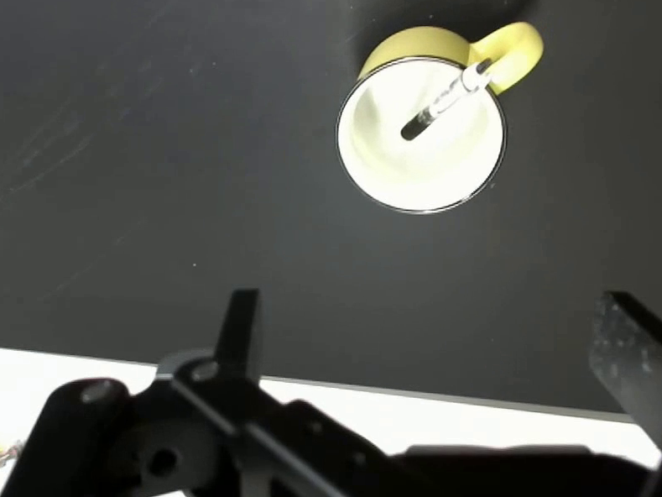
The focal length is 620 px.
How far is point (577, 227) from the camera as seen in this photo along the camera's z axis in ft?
1.565

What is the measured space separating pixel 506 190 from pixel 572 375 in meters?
0.205

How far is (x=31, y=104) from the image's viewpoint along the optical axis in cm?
47.8

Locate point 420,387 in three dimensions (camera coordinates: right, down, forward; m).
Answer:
(0.086, 0.133, 0.596)

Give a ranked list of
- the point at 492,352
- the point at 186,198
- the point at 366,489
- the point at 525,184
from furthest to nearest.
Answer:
the point at 492,352
the point at 186,198
the point at 525,184
the point at 366,489

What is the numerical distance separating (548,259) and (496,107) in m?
0.199

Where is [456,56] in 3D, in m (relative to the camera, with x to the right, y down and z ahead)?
(0.071, -0.109, 0.349)

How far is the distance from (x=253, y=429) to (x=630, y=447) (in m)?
0.616

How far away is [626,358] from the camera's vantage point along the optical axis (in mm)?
146

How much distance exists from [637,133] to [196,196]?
33.3cm

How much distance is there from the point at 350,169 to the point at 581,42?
175 millimetres

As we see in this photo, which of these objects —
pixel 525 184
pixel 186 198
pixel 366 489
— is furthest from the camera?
pixel 186 198

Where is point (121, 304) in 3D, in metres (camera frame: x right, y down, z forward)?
(-0.202, 0.054, 0.589)

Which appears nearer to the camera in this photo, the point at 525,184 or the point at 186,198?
the point at 525,184

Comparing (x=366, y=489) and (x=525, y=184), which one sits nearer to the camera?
(x=366, y=489)

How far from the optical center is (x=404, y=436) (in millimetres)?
645

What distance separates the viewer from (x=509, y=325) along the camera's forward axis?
539mm

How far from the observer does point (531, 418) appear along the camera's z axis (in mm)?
600

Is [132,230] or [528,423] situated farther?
[528,423]

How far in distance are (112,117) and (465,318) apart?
0.337 meters

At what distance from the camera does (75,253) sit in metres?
0.561

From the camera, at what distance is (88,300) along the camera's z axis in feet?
1.943

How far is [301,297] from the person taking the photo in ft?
1.814
